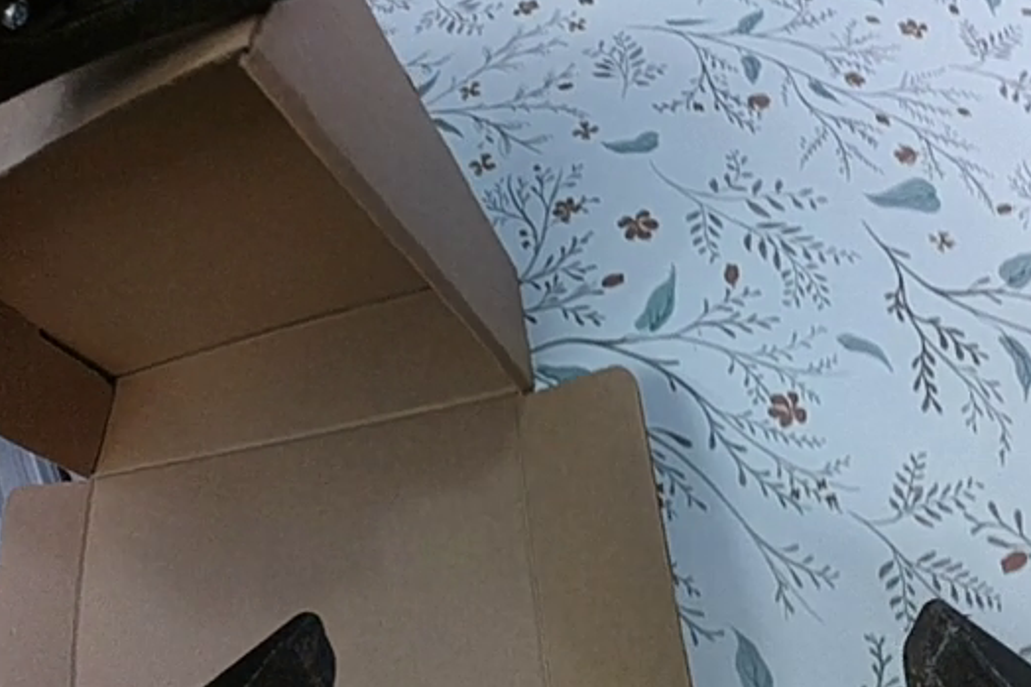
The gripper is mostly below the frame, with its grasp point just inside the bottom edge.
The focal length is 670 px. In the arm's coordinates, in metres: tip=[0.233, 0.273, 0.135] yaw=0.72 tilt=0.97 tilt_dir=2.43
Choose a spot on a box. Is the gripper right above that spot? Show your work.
Box: at (335, 571)
Spot straight below the gripper: (693, 655)
Gap right in the picture ≈ -0.140 m
Gap up in the picture ≈ 0.030 m
Picture right, in the arm's axes = (cos(yaw), sin(yaw)) = (cos(0.72), sin(0.72)) = (0.752, 0.659)
Picture up, in the arm's axes = (-sin(yaw), cos(yaw)) = (-0.659, 0.752)
Move = gap right × picture right + gap up × picture up = -0.140 × (0.752, 0.659) + 0.030 × (-0.659, 0.752) = (-0.125, -0.070) m
Target = tip + move = (0.233, 0.273) + (-0.125, -0.070) = (0.108, 0.203) m
Length of the move = √((-0.125)² + (-0.070)²) = 0.143 m
Lined up (within 0.02 m)? 0.143 ≥ 0.02, so no
